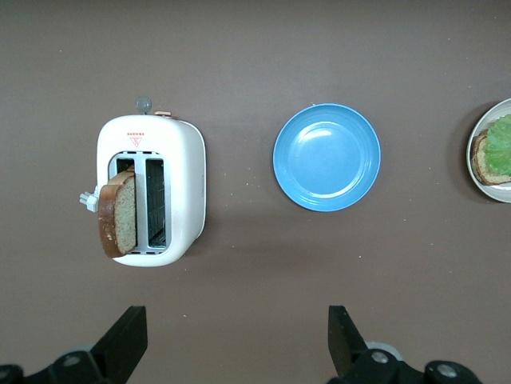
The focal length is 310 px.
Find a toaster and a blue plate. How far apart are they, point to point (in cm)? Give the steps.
Toaster: pixel (164, 148), depth ~ 43.0 cm
Blue plate: pixel (327, 155), depth ~ 58.6 cm
Offset across the image ~ 26.3 cm
Depth offset = 58.6 - 43.0 = 15.6 cm
Distance = sqrt(offset across the image**2 + depth offset**2) = sqrt(26.3**2 + 15.6**2) = 30.6 cm
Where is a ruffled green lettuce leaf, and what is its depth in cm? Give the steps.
Location: (497, 148)
Edge pixels: (497, 120), (497, 173)
Span in pixels = 173 - 120 = 53 px
True span ~ 9.6 cm
Distance from the camera = focal length * true span / span in pixels = 310 * 9.6 / 53 = 56.2 cm
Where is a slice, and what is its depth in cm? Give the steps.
Location: (117, 207)
Edge pixels: (115, 175), (118, 256)
Span in pixels = sqrt((118 - 115)**2 + (256 - 175)**2) = 81 px
True span ~ 10.5 cm
Distance from the camera = focal length * true span / span in pixels = 310 * 10.5 / 81 = 40.2 cm
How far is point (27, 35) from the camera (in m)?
0.56
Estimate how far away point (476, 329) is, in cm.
64.8
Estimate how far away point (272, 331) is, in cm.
64.7
